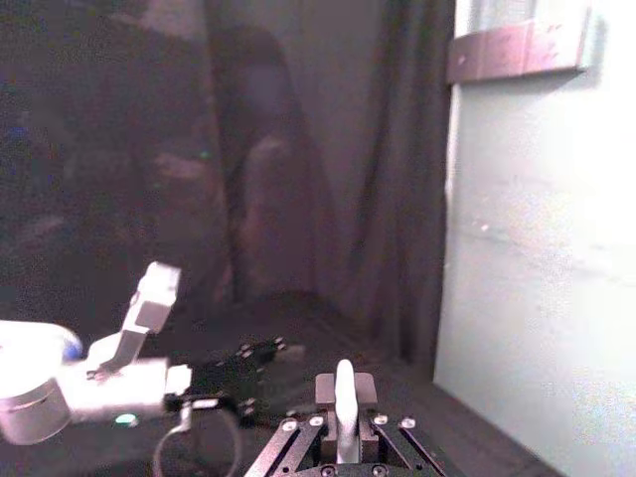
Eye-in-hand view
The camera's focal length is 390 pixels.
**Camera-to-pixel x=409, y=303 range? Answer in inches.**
About 37.6 in.

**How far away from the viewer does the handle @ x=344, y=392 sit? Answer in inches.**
About 5.5 in.

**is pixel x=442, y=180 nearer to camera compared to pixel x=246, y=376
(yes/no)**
No.

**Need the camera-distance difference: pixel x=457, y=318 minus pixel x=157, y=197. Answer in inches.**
About 6.8 in.

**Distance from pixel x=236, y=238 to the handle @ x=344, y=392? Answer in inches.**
About 29.4 in.

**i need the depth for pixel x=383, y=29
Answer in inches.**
About 31.6 in.

